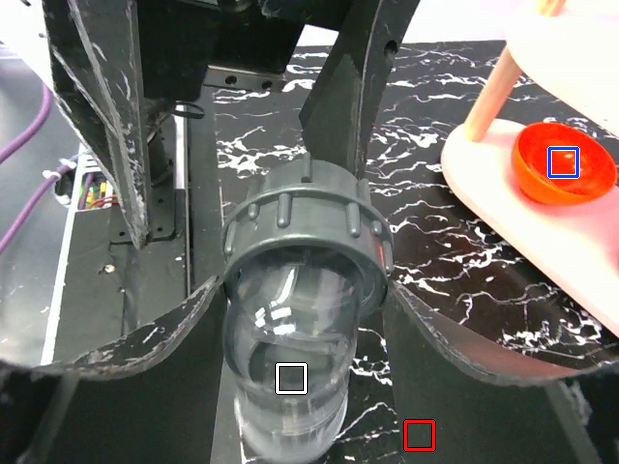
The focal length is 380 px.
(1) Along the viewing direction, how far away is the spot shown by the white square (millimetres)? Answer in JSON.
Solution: {"estimate_mm": 125}
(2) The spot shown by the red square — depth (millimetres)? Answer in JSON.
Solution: {"estimate_mm": 101}
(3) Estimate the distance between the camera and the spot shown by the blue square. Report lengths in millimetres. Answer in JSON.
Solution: {"estimate_mm": 441}
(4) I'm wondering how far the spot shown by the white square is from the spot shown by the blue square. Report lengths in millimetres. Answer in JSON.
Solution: {"estimate_mm": 457}
